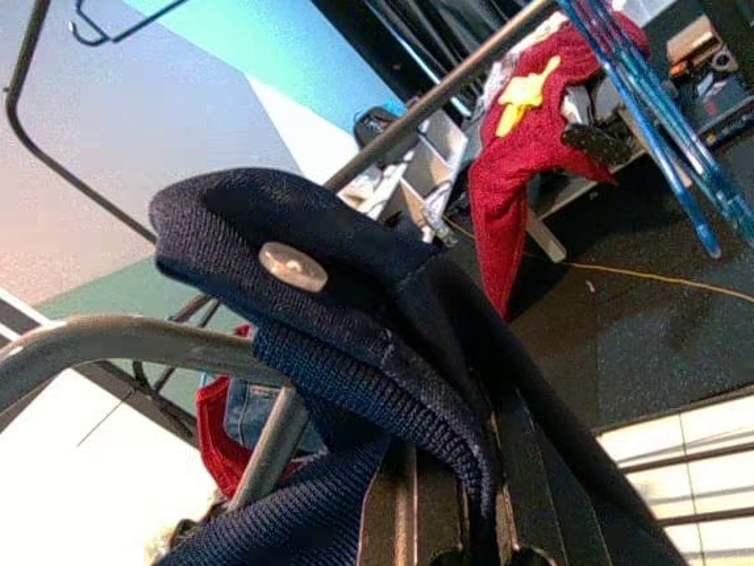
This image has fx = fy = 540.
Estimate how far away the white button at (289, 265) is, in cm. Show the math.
True span ~ 1.1 cm
Edges: (261, 251), (326, 284)
Span in the image = sqrt((326 - 261)**2 + (284 - 251)**2) = 73 px
Distance = focal length * true span / span in the image = 540 * 1.1 / 73 = 8.1 cm
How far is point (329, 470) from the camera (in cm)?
9.2
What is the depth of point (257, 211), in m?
0.086
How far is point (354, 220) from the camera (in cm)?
9.4
